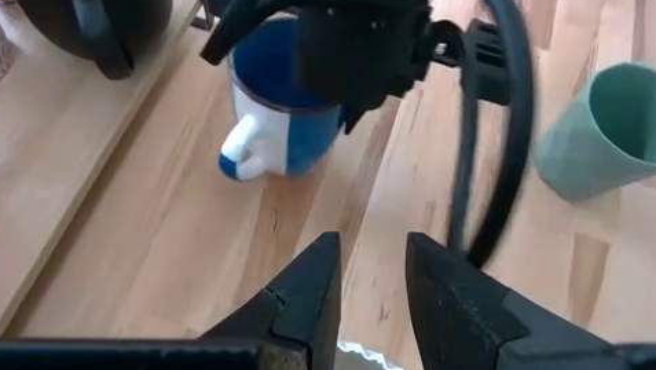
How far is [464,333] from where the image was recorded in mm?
69

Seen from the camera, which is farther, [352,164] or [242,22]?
[352,164]

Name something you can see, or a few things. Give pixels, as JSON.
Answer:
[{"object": "blue mug", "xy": [290, 101]}]

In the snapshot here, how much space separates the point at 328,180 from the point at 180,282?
0.144m

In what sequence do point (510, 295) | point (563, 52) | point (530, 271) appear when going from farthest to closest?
point (563, 52)
point (530, 271)
point (510, 295)

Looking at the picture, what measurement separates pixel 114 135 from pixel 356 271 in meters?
0.218

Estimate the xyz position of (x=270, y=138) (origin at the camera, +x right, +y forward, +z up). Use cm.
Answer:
(-3.8, 29.4, 3.1)

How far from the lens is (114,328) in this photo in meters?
0.334

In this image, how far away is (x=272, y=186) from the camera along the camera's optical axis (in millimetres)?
383

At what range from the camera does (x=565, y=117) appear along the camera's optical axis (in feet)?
1.167

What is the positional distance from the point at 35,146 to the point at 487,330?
0.366 m

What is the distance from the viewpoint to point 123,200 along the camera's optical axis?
36.9cm

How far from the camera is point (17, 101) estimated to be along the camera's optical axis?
0.345m

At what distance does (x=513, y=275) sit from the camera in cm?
36.9

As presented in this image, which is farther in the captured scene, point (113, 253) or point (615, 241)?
point (615, 241)

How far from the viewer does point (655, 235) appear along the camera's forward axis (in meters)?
0.390

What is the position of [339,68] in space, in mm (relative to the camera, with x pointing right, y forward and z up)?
(5, 198, 52)

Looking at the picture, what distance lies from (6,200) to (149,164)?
0.103 m
